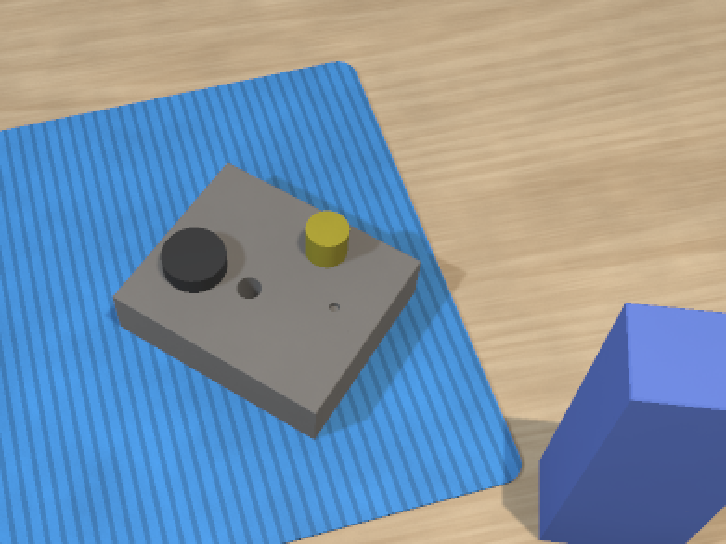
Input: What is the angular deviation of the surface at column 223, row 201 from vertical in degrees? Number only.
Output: 90
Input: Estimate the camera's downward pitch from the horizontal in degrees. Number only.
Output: 56
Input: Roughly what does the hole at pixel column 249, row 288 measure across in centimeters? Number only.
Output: 1.4
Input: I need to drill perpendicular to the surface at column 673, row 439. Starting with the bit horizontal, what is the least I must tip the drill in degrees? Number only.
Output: 0
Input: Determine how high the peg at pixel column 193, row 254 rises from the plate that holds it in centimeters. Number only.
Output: 1.1
